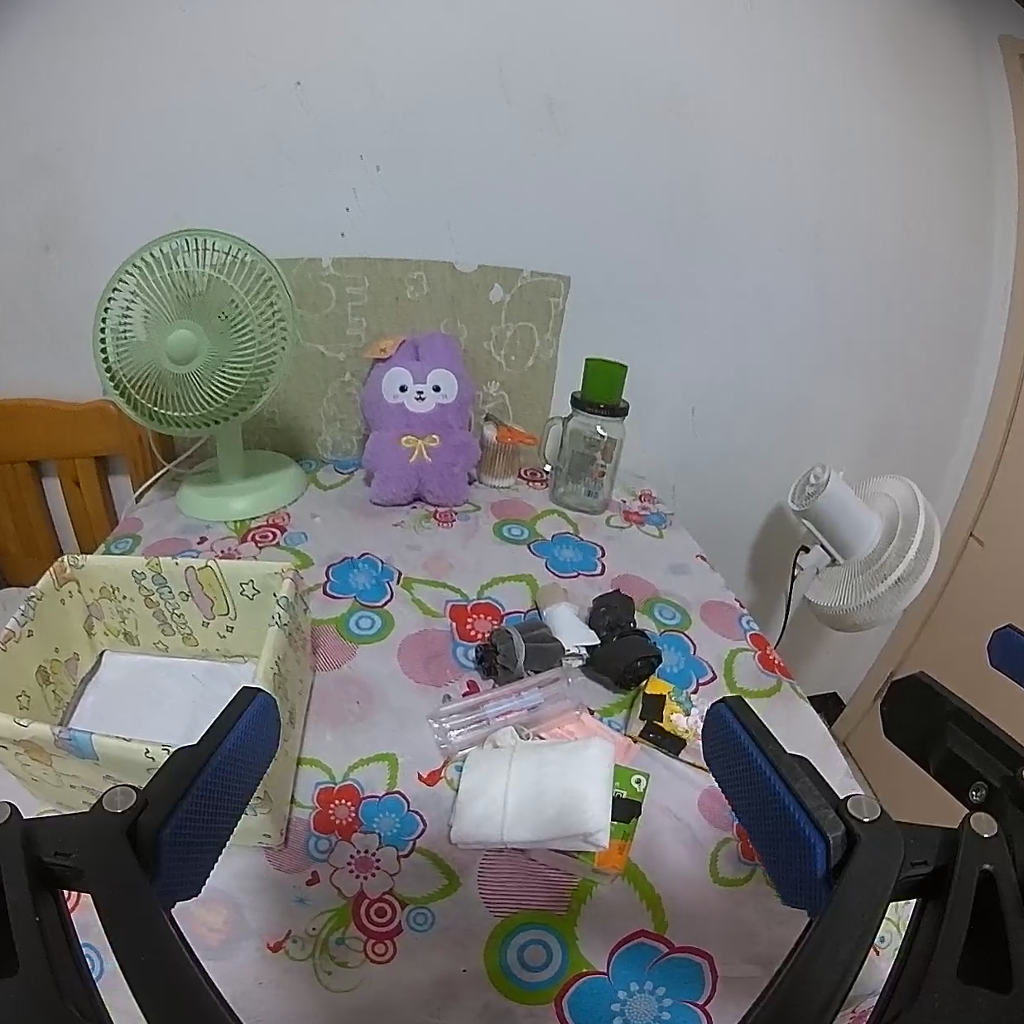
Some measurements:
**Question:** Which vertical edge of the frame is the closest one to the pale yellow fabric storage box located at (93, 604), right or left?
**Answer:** left

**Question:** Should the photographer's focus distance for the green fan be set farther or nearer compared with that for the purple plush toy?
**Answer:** nearer

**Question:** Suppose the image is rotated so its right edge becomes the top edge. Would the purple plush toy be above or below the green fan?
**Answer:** above

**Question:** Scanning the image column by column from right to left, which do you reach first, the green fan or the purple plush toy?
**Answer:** the purple plush toy

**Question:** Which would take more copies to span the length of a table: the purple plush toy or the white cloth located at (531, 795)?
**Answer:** the white cloth

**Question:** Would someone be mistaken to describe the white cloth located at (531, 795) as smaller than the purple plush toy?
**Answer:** no

